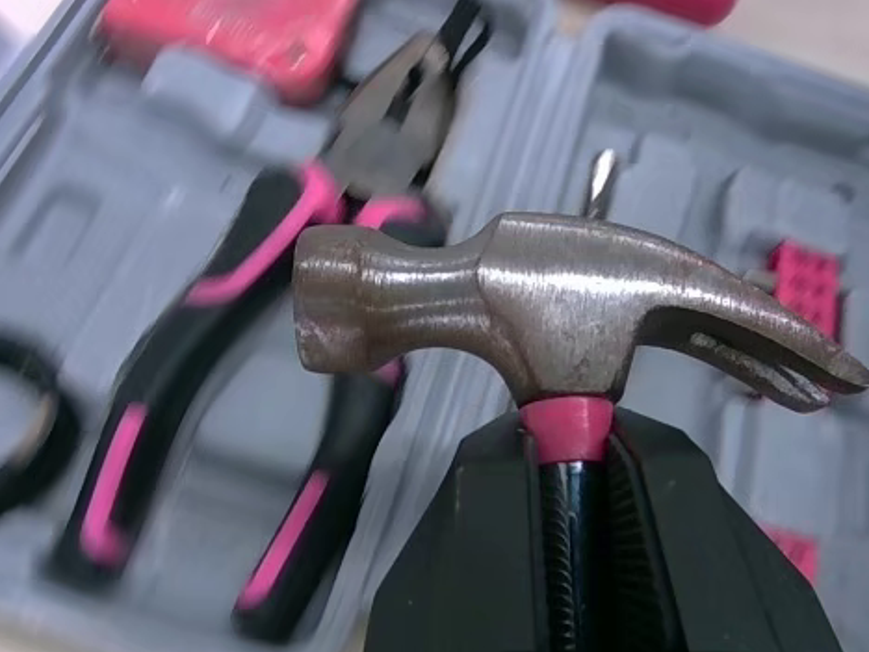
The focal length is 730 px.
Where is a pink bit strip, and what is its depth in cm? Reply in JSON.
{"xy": [569, 426], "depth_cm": 9.2}
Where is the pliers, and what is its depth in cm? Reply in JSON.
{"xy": [366, 181], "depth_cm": 18.7}
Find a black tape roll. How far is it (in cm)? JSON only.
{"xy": [39, 459], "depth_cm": 15.1}
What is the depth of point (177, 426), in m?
0.160
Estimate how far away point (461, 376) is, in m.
0.170
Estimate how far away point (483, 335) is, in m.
0.097
